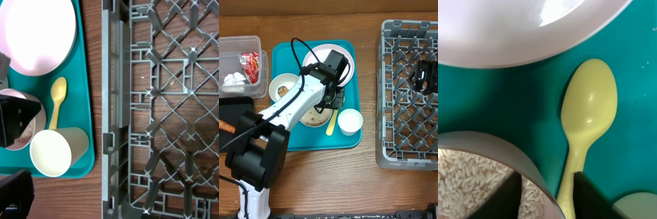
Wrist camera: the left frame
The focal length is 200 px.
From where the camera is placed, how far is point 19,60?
42.3cm

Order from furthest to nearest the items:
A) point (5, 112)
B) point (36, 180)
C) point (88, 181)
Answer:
point (36, 180)
point (88, 181)
point (5, 112)

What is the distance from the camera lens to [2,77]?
0.940 feet

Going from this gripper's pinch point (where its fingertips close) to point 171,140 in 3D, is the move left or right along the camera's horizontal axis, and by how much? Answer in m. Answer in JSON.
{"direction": "right", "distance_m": 0.096}

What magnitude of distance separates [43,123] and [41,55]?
137 mm

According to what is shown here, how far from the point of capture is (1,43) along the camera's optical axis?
16.65 inches

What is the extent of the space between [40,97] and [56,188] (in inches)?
7.78

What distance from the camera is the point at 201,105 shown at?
29.8cm

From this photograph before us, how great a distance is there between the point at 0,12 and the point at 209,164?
487 millimetres

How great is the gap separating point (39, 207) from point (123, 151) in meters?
0.263

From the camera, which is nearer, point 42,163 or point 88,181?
point 42,163

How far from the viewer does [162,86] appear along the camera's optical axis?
12.73 inches

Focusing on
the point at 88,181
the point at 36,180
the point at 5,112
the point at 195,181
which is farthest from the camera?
the point at 36,180

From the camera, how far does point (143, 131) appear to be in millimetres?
341

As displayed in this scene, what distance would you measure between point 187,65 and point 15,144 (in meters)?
0.357

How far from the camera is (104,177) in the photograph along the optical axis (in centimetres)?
27.0

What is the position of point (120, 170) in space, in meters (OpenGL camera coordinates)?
(0.018, -0.098, -0.318)

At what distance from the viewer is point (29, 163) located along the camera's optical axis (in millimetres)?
451

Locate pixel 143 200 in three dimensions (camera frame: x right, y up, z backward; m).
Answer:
(0.061, -0.163, -0.349)

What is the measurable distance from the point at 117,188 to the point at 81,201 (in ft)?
0.472

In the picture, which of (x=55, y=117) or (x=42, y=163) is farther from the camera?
(x=55, y=117)

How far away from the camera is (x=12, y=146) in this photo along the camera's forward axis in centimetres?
41.0

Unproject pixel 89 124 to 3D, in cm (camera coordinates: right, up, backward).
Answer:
(-3.7, -2.7, -37.0)

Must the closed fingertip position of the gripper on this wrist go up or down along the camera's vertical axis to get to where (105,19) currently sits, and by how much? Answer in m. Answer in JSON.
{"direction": "up", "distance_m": 0.149}

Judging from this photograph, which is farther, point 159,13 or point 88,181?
point 88,181

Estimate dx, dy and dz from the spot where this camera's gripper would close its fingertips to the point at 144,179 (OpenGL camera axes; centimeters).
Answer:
(5.4, -9.0, -25.1)

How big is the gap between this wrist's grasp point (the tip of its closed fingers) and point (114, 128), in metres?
0.188
